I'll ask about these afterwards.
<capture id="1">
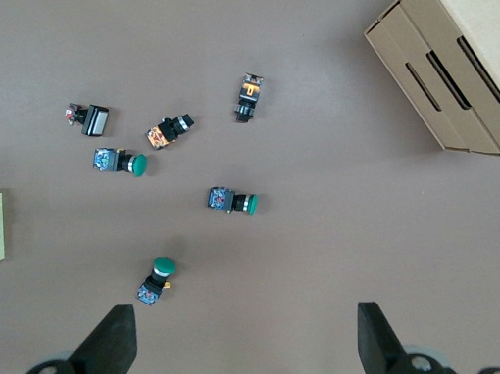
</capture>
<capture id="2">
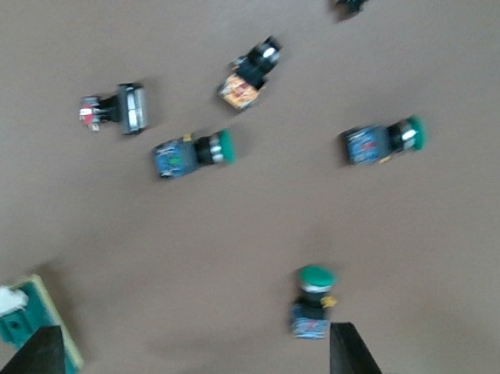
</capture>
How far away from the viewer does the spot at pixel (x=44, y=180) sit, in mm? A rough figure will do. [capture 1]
~677 mm

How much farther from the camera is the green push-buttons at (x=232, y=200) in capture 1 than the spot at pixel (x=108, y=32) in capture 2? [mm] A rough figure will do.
194 mm

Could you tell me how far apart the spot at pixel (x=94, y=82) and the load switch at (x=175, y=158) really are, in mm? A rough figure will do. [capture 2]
~116 mm

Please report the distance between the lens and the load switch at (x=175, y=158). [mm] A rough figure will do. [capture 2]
~454 mm

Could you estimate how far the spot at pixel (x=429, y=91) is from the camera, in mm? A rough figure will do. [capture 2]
~498 mm

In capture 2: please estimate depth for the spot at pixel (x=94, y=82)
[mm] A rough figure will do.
~456 mm

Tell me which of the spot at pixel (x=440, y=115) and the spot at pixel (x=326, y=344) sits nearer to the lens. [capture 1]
The spot at pixel (x=440, y=115)

